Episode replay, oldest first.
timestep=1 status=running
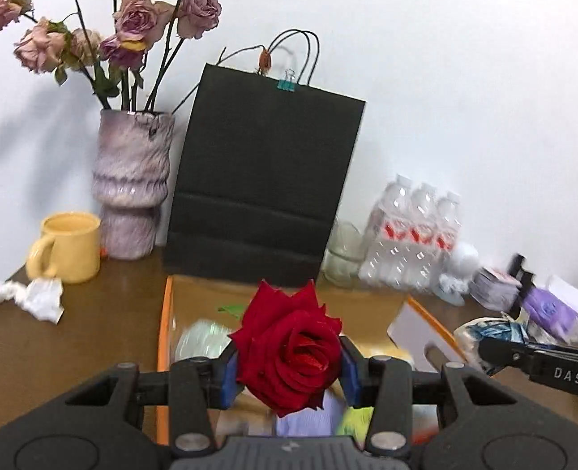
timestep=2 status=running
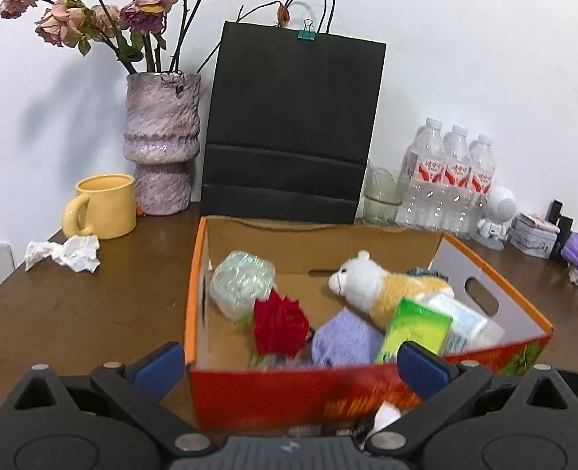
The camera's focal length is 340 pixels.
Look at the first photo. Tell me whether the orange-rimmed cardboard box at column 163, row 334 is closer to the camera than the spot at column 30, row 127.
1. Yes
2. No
1
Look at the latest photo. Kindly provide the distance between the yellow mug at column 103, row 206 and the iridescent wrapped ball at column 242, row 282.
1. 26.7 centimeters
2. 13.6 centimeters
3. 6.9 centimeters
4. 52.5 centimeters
1
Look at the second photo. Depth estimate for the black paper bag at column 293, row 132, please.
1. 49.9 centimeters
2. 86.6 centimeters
1
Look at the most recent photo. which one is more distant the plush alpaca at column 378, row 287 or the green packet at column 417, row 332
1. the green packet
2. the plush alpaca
2
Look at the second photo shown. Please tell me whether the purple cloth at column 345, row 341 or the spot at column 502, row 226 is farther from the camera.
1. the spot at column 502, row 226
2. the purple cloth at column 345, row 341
1
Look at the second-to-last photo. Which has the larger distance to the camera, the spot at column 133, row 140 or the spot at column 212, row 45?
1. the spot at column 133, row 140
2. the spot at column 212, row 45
2
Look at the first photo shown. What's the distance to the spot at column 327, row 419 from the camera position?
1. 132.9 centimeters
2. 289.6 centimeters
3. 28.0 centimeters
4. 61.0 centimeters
3
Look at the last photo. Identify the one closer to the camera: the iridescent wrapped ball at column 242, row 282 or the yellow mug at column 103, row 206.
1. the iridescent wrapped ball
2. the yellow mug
1
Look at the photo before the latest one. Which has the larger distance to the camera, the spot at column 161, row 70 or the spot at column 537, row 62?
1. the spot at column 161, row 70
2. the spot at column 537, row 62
2
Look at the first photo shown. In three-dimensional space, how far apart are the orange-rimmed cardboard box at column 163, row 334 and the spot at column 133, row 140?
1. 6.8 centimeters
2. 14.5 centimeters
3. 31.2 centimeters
3
